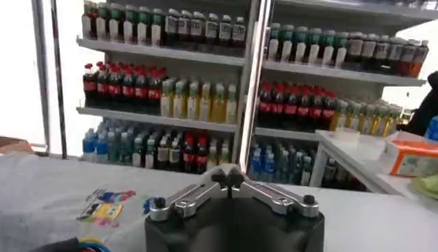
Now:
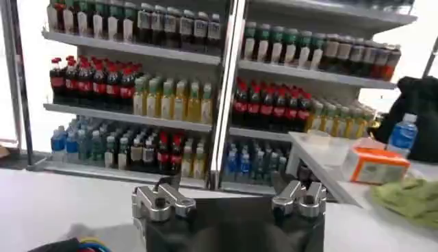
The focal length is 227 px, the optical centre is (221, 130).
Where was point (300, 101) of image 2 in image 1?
[324, 99]
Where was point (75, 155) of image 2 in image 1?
[105, 157]
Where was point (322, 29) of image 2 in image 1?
[345, 27]
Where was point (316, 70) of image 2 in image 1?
[340, 68]
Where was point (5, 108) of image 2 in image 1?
[36, 114]
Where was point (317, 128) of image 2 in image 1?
[343, 126]
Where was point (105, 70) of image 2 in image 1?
[133, 74]
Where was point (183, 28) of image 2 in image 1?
[208, 31]
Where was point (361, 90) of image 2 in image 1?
[385, 88]
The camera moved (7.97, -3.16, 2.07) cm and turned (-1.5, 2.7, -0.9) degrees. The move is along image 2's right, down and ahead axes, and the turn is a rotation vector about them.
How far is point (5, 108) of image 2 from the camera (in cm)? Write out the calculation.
Match in image 1: (36, 114)
Lens distortion: small
With the camera's turn undone = (36, 114) rotated by (1.5, -2.7, 0.9) degrees = (17, 104)
Disparity in x = 17 − 5 = 12 px
Pixels from centre = 17 − 221 = -204 px
Depth = (focal length × move right − pixels from centre × move ahead) ÷ disparity = (227 × 7.97 − (-204) × 2.07) ÷ 12 = (1809.19 − (-422.28)) ÷ 12 = 2231.47 ÷ 12 = 186.0 cm
